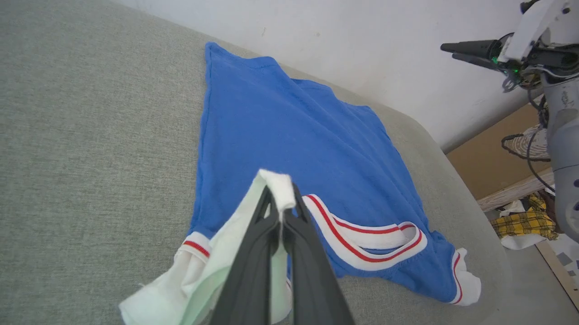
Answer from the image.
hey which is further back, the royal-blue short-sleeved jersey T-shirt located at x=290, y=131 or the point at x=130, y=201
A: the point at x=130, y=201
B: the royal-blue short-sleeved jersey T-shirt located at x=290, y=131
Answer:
B
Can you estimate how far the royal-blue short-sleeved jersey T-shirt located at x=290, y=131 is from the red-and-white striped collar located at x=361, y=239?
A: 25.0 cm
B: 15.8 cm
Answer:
B
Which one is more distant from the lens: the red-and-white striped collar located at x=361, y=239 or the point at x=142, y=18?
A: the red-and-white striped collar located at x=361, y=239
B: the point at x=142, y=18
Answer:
B
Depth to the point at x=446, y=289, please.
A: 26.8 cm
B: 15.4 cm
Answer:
A
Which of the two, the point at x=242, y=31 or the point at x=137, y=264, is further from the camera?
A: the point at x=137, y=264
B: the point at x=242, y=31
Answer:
B
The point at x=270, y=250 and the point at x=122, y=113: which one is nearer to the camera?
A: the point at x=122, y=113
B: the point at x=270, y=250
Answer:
B
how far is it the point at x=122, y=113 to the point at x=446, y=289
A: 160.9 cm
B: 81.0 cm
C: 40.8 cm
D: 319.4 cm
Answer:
C
